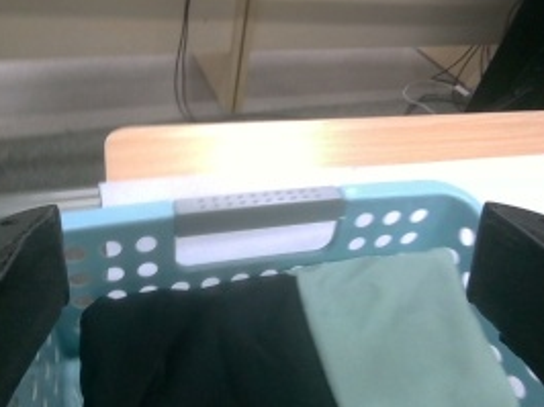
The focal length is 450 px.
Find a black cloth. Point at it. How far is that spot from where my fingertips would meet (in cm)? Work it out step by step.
Where the fingertips would meet: pixel (261, 223), depth ~ 11.4 cm
Black cloth: pixel (203, 365), depth ~ 16.6 cm
Forward = object depth - fingertip depth = 16.6 - 11.4 = 5.2 cm
Right of the fingertips ~ -1.7 cm
Down from the fingertips ~ 5.7 cm
Total distance = sqrt(forward**2 + right**2 + down**2) = sqrt(5.2**2 + (-1.7)**2 + 5.7**2) = 7.9 cm
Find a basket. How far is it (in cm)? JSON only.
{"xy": [127, 242], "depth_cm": 19.6}
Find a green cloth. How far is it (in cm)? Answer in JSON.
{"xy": [414, 373], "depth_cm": 15.2}
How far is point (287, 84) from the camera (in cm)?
181.1
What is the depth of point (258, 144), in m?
0.418
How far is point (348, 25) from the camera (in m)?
1.538
